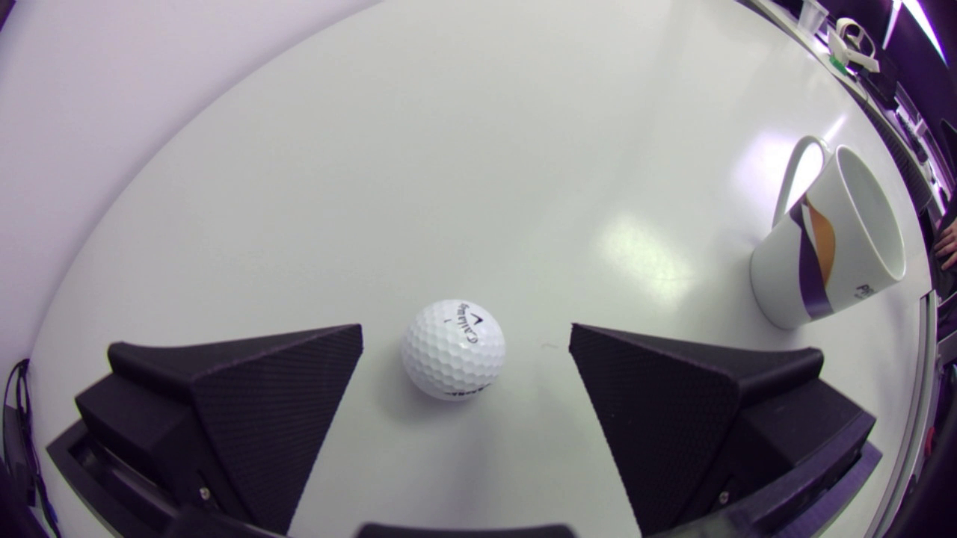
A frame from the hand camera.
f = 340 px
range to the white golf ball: 0.121 m
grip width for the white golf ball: 0.040 m
